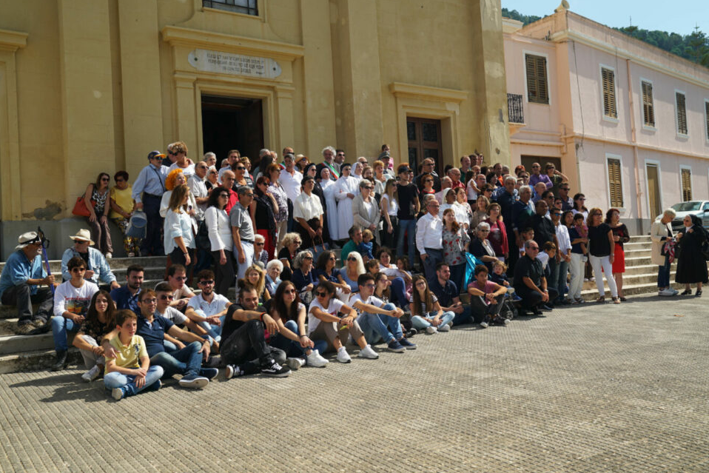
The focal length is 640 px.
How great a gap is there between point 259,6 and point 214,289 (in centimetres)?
795

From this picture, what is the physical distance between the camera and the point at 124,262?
10057 mm

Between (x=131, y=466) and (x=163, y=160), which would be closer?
(x=131, y=466)

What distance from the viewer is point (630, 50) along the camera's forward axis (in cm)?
2688

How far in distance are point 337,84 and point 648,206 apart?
58.4 feet

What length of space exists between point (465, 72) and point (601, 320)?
9.58 meters

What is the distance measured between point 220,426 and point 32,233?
442 centimetres

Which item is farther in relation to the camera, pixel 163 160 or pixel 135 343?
pixel 163 160

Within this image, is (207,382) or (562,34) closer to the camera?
(207,382)

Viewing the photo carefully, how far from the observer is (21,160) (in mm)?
11313

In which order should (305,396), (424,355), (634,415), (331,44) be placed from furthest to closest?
(331,44), (424,355), (305,396), (634,415)

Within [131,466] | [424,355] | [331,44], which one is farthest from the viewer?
[331,44]

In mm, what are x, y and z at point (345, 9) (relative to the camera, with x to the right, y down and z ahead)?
(-218, -5339, 15097)

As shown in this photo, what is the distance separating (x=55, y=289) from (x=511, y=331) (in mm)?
5989

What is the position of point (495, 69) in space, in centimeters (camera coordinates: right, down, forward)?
(387, -459, 1764)

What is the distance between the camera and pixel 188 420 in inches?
204

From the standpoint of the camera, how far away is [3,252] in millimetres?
11011

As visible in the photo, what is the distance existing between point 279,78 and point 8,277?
26.2 feet

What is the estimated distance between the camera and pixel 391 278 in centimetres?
951

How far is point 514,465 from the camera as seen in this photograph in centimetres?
393

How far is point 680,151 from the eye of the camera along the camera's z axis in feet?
96.0

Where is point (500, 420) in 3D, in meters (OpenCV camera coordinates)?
(1.11, 1.39, 4.88)

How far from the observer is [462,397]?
220 inches
